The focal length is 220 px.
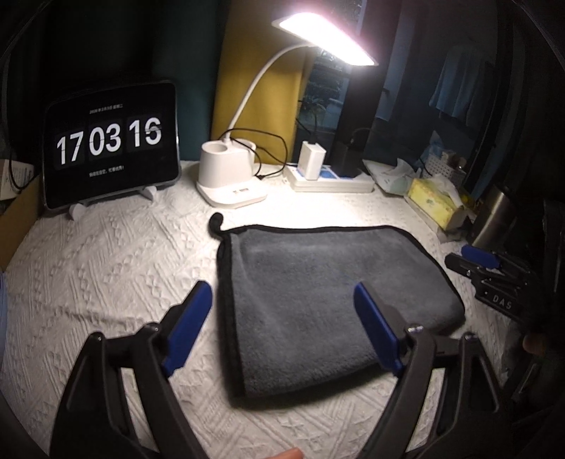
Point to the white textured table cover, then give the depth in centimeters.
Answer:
[105, 268], 17.8 centimeters

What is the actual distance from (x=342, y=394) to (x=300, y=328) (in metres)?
0.073

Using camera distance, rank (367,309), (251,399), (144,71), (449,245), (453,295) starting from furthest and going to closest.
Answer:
(449,245)
(144,71)
(453,295)
(251,399)
(367,309)

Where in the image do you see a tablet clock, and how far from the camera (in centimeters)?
(109,141), 23.4 centimeters

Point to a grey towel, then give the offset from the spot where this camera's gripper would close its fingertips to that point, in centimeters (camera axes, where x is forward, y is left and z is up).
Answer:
(317, 300), offset (6.8, -3.6, -3.5)

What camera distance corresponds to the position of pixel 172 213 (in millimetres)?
269

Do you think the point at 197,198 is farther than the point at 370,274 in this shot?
Yes

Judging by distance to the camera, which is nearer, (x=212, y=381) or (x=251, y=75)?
(x=212, y=381)

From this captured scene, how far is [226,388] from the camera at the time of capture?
5.10 inches

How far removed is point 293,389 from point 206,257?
0.529 feet

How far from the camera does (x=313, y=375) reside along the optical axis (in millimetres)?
131

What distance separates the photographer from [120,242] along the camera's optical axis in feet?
0.689

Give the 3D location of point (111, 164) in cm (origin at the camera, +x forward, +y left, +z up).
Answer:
(24.4, 25.9, 9.8)

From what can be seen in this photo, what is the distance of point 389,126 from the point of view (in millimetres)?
1891

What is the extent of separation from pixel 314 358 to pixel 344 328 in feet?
0.149

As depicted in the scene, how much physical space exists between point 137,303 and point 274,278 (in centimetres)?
13.9

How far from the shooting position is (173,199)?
0.962ft

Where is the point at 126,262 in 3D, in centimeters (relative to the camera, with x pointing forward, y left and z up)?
(19.3, 17.1, -3.8)

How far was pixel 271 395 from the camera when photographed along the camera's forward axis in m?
0.132

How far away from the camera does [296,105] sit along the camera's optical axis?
0.328 meters
